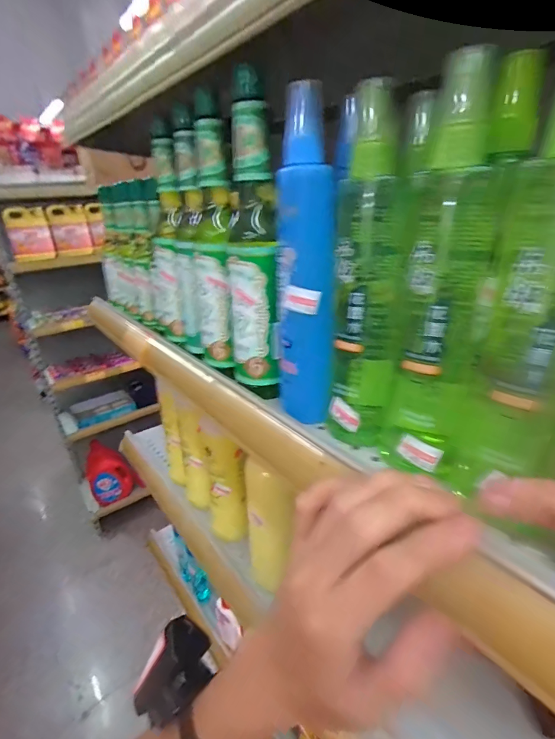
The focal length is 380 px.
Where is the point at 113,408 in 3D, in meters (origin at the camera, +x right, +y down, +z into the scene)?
(-0.867, 0.208, 2.021)

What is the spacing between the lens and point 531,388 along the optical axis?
167 mm

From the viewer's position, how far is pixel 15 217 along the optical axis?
1.451m

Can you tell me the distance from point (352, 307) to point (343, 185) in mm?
72

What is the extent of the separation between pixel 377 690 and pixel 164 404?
489mm

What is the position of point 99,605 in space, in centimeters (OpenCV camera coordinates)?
(-83.0, 109.7, 178.0)

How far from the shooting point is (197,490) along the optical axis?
0.578 m

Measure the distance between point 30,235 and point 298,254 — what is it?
1.831m

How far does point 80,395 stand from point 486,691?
2033 mm

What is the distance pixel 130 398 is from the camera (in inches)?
79.86

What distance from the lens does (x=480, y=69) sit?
16.6cm

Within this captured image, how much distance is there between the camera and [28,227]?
1578 millimetres

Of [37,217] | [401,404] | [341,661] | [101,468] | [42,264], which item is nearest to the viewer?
[341,661]

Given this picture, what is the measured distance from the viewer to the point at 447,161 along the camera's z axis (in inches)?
7.15

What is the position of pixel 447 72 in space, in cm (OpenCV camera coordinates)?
(7.5, -13.2, 16.9)

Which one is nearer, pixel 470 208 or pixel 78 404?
pixel 470 208

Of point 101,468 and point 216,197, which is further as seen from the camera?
point 101,468

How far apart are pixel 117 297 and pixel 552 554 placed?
1.905 feet

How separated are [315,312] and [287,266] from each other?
0.120 ft

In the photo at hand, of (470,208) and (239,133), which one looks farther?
(239,133)

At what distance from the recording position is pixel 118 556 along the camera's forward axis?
1863 millimetres

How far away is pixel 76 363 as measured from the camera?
6.688 feet

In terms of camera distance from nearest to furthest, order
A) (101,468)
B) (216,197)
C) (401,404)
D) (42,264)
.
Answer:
(401,404) < (216,197) < (42,264) < (101,468)
